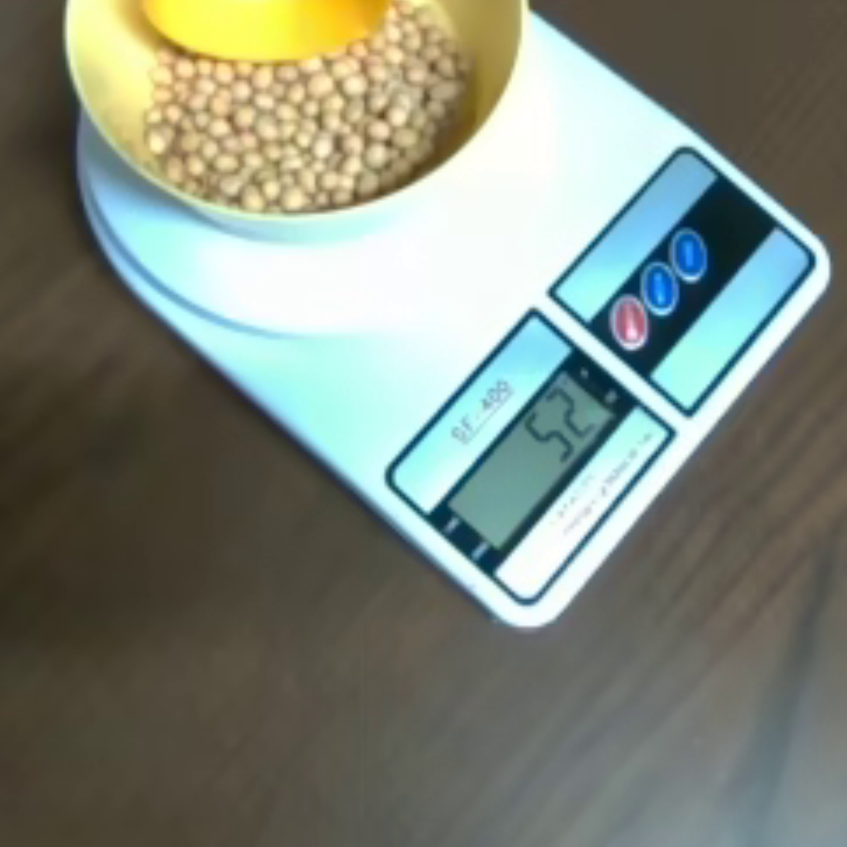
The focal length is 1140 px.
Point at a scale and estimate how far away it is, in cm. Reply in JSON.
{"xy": [502, 355], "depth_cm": 32.8}
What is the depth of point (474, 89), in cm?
32.5
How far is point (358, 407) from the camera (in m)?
0.321
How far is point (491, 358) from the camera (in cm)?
32.7
